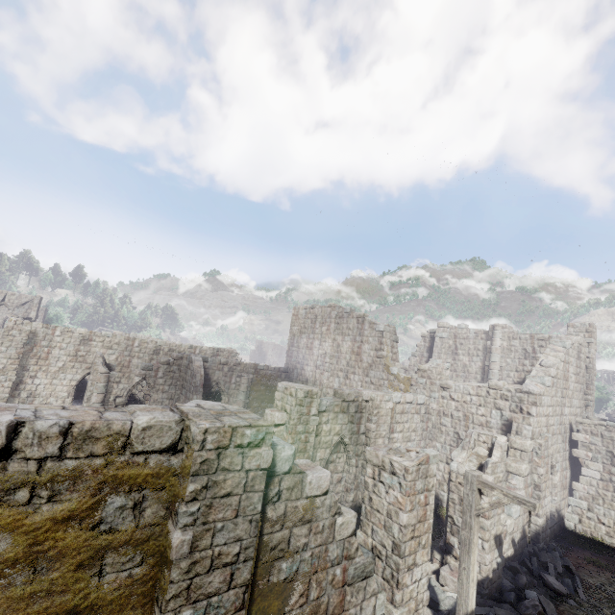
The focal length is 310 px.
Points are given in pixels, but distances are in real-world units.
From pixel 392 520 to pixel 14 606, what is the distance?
688 centimetres

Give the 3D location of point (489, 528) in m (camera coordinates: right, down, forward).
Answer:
(5.79, 7.01, 9.77)

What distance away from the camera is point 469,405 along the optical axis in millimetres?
16250

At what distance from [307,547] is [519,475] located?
1144cm

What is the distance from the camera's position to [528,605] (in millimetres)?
9391

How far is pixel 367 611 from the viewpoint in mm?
6773

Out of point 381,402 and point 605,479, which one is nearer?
point 381,402

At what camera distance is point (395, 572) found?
7.09 m

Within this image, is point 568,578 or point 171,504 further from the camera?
point 568,578

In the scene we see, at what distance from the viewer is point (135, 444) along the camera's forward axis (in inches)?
161

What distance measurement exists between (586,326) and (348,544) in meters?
22.5

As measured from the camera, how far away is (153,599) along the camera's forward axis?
4.09m

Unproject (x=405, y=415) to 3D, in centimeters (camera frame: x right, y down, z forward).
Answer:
(518, 568, 1616)

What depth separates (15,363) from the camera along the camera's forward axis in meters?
19.8

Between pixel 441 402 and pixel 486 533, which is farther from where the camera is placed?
pixel 441 402

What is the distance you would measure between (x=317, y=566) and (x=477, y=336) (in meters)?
24.4

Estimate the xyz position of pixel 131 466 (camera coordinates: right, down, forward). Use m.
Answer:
(-2.34, 2.11, 4.07)

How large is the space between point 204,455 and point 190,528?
3.07 feet

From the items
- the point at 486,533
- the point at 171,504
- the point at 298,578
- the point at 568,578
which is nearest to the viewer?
the point at 171,504

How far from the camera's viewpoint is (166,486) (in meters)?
4.32

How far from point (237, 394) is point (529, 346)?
74.5 ft

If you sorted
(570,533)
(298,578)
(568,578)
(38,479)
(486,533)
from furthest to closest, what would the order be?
(570,533) > (568,578) > (486,533) > (298,578) > (38,479)

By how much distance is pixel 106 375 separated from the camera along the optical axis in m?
19.6
